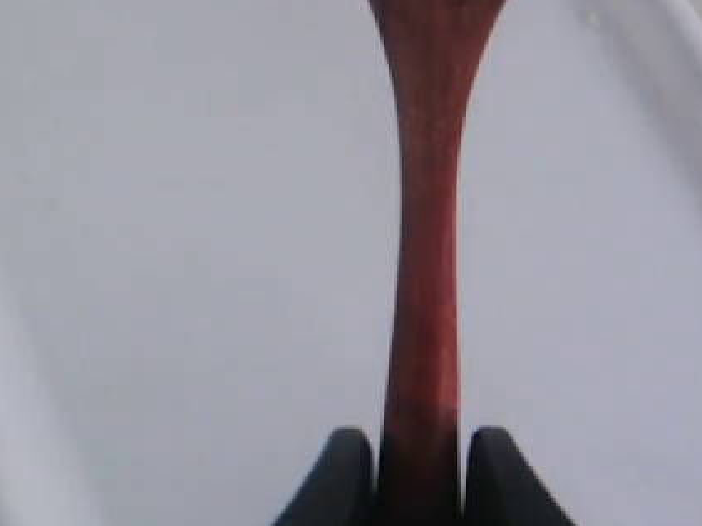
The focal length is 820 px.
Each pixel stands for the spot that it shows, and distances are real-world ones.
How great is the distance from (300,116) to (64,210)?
0.060 meters

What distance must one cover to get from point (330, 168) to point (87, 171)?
58mm

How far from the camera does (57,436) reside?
0.626ft

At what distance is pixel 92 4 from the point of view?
217 millimetres

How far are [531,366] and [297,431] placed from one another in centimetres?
5.7

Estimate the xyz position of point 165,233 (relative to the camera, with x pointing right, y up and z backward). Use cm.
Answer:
(-4.4, 0.7, -20.2)

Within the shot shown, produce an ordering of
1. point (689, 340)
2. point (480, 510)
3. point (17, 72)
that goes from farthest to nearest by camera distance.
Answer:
point (17, 72) → point (689, 340) → point (480, 510)

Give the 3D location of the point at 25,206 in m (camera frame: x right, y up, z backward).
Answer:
(-0.077, 0.013, -0.205)

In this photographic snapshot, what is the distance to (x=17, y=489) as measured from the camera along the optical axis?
185mm

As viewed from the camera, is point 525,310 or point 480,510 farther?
point 525,310

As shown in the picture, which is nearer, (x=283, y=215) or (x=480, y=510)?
(x=480, y=510)

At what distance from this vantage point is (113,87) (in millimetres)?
211

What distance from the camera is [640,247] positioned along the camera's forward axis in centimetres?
19.7

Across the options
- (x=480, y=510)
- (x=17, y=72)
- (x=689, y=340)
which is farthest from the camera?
(x=17, y=72)

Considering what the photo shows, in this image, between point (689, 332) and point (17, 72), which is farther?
point (17, 72)

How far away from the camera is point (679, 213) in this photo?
19.9cm

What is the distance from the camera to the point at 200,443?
0.627 ft

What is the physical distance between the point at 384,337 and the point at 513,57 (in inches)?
3.11

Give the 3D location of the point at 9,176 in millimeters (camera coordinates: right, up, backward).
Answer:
(-81, 21, -207)

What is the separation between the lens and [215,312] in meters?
0.198

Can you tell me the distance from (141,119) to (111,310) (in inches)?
1.88

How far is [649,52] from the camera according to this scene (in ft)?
0.677

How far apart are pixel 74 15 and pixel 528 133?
118 millimetres
